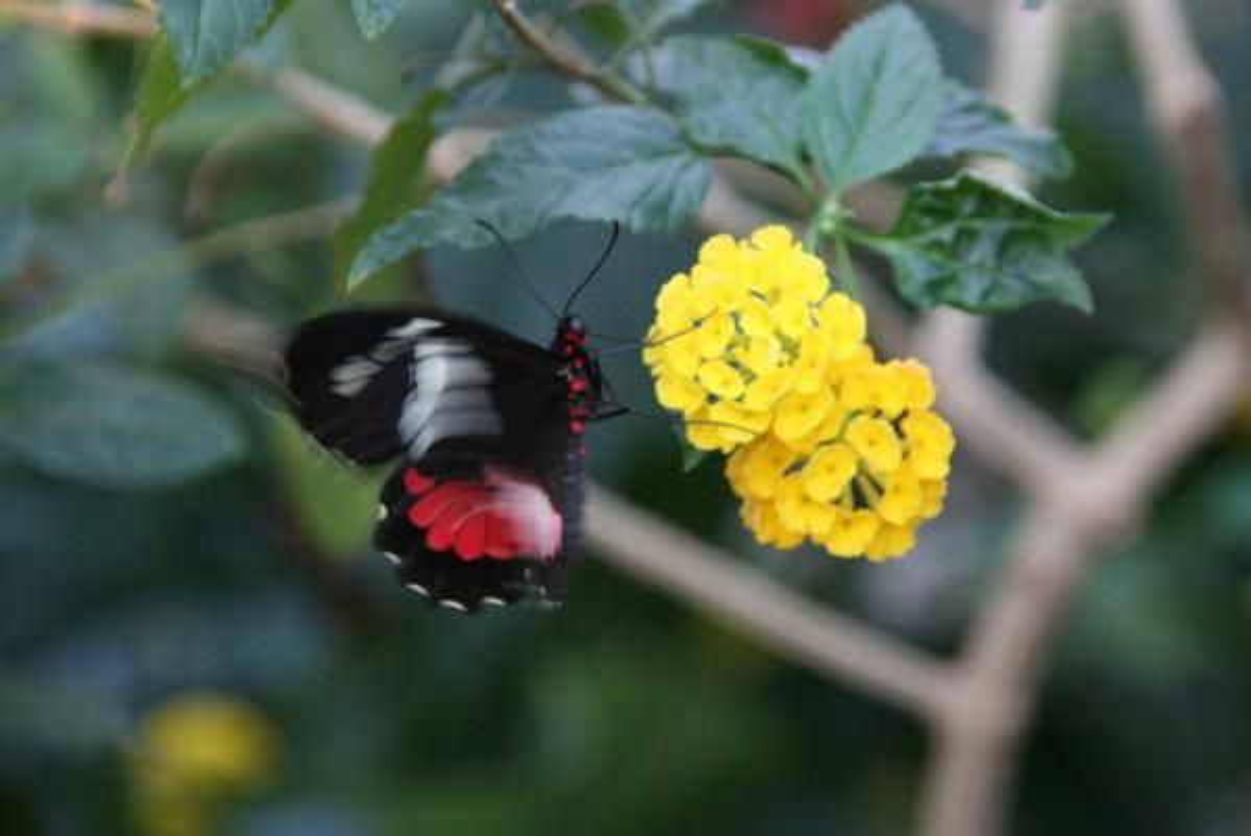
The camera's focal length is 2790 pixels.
- distance camera to the point at <658, 178> (mm): 377
- d(the green leaf located at <558, 184>, the butterfly located at <460, 442>) (mm): 41
- distance from camera to the butterfly located at <460, 442> (mm): 389
- Euclidean distance the point at <890, 40> to the point at <658, 178> (mm): 40
- the green leaf located at <558, 184> camera range (mm): 373
- the point at <669, 166> depth value (mm): 379
